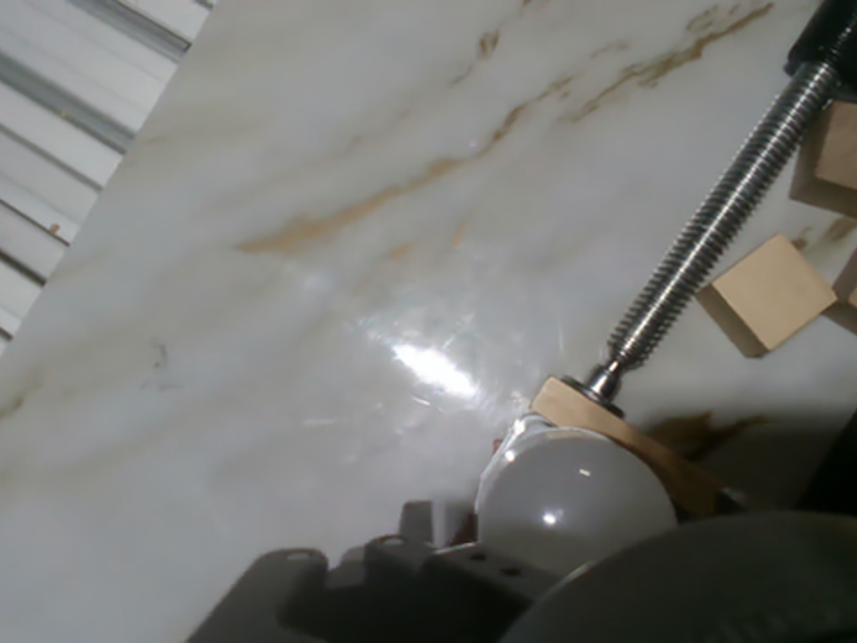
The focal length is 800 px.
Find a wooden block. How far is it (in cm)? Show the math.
Position in the image: (772, 293)
Opposite edges: (723, 331), (809, 264)
Apparent size = √((809 − 723)² + (331 − 264)²) = 109 px
Real size ≈ 3.7 cm
Distance = focal length × real size ÷ apparent size = 800 × 3.7 ÷ 109 = 27.2 cm
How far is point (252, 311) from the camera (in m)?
0.326
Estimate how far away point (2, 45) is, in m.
0.350
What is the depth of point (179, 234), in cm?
33.2
